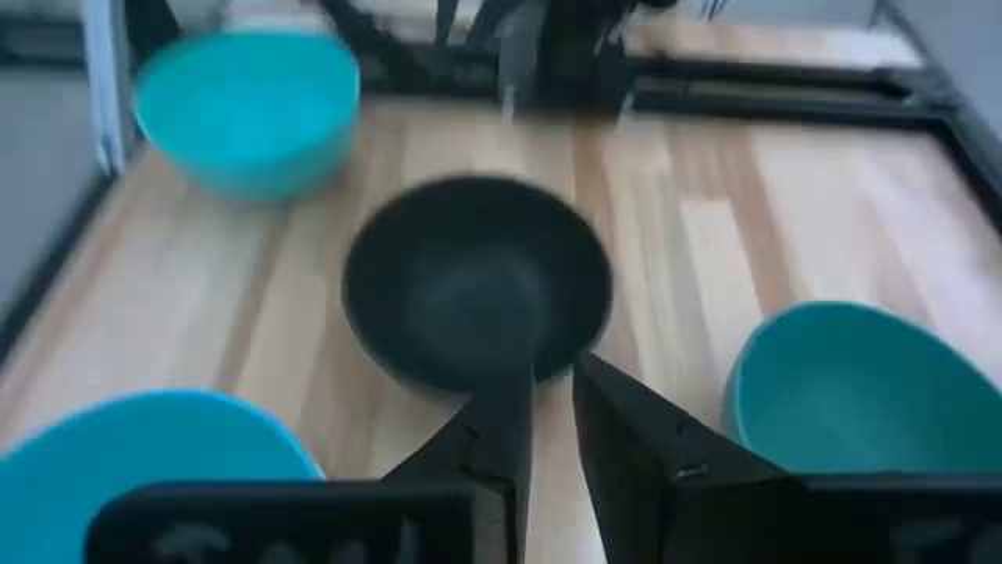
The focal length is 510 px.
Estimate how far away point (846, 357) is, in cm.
30.7
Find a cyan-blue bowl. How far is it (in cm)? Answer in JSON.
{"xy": [248, 93], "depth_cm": 40.5}
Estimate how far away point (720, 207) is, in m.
0.421
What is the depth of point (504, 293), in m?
0.350
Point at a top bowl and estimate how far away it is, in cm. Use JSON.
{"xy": [478, 284], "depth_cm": 35.0}
